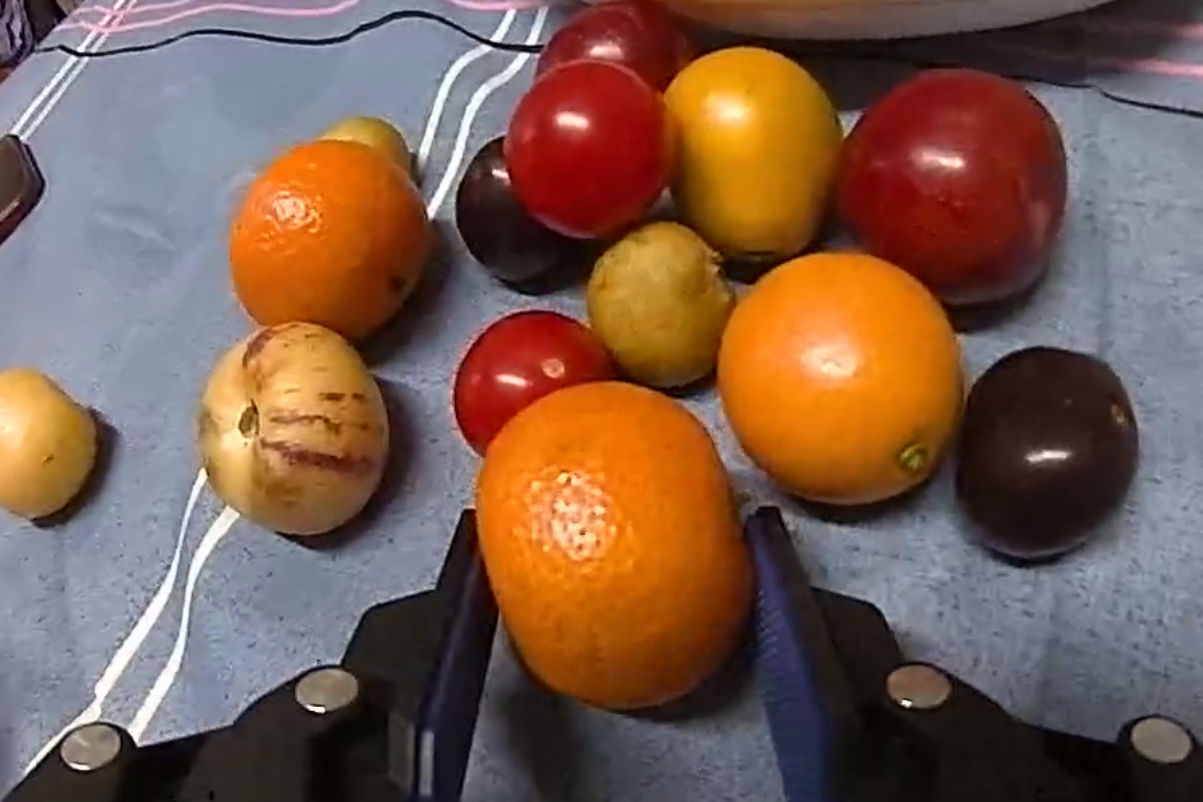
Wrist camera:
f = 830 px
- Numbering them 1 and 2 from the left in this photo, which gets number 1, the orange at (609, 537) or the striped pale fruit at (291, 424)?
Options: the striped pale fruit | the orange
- the striped pale fruit
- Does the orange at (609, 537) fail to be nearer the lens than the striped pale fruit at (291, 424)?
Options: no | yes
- no
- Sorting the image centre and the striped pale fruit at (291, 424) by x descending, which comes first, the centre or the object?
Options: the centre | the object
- the centre
